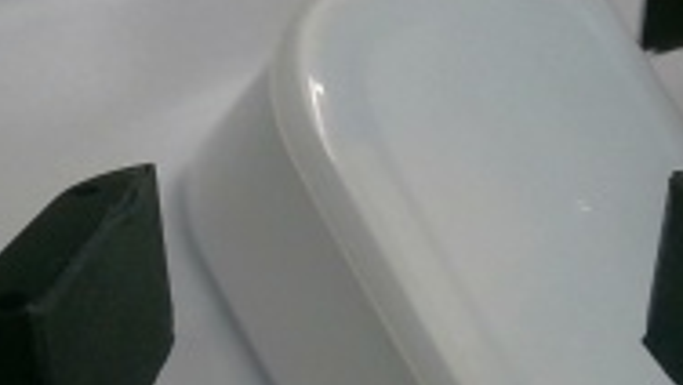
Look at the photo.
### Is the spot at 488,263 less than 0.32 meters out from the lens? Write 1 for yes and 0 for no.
1

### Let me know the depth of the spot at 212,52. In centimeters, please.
20.8 centimeters

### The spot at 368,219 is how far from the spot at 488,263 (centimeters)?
2.7 centimeters

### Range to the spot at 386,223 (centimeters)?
13.1 centimeters

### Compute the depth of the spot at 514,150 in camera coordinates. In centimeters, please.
15.8 centimeters

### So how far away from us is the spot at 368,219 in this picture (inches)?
5.1 inches

